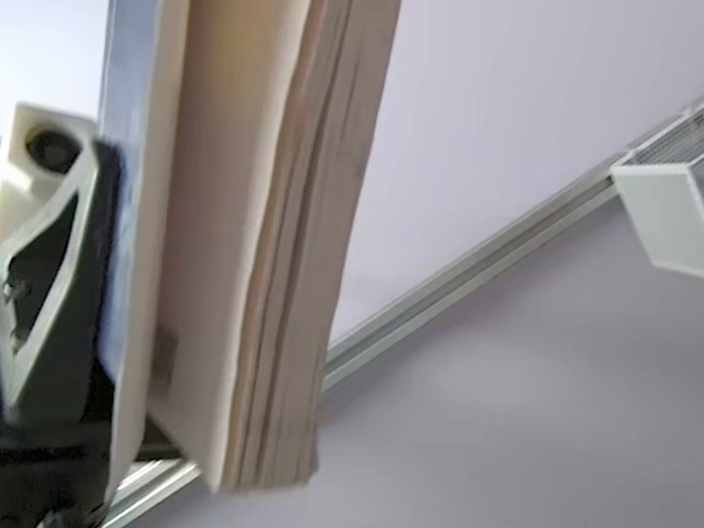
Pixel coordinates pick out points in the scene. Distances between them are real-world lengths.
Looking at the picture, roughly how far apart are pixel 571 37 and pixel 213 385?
630 millimetres

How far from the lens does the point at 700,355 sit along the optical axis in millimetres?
697

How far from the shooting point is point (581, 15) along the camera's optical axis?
698 mm

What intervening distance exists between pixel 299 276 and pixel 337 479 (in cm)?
57.4

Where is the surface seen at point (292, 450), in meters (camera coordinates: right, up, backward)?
(-0.011, -0.038, -0.160)

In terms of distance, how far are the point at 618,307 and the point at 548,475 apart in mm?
171

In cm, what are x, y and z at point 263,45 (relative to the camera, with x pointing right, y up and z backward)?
(-1.5, 3.8, -15.1)

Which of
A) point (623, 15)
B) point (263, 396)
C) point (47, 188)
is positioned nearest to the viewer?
point (263, 396)

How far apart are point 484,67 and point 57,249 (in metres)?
0.511

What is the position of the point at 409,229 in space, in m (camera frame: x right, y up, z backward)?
(0.060, 0.028, -0.697)

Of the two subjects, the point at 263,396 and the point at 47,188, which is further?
the point at 47,188

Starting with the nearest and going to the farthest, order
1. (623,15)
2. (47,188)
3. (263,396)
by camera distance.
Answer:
(263,396)
(47,188)
(623,15)

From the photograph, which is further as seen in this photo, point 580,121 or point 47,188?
point 580,121

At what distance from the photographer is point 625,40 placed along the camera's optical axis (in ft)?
2.296

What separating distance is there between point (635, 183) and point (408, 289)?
22.6 centimetres

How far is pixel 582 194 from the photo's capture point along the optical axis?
683mm

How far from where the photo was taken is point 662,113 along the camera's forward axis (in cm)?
70.1

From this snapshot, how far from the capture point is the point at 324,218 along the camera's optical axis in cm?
15.4

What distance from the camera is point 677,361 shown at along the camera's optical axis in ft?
2.285

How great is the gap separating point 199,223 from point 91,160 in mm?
84

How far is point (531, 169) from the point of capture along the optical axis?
699 mm

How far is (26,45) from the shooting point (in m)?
0.683
